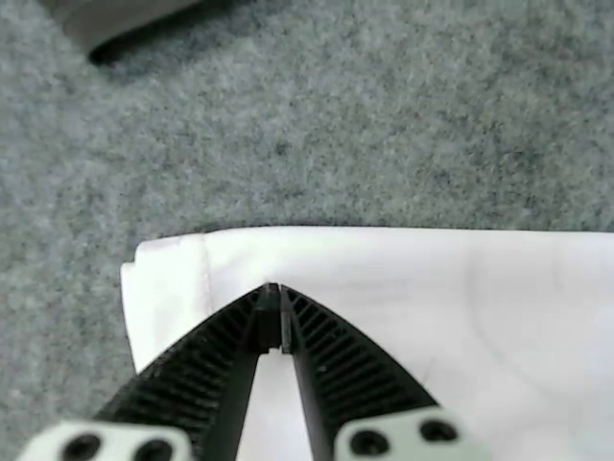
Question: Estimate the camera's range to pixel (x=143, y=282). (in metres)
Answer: About 0.127 metres.

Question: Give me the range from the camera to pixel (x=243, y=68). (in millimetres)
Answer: The camera is 129 millimetres from pixel (x=243, y=68).

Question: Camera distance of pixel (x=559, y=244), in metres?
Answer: Somewhere near 0.132 metres.

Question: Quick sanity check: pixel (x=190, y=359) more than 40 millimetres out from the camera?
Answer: yes

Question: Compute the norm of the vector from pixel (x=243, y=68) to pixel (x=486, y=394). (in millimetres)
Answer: 122 millimetres or so.

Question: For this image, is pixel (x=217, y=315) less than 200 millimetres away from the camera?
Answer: yes

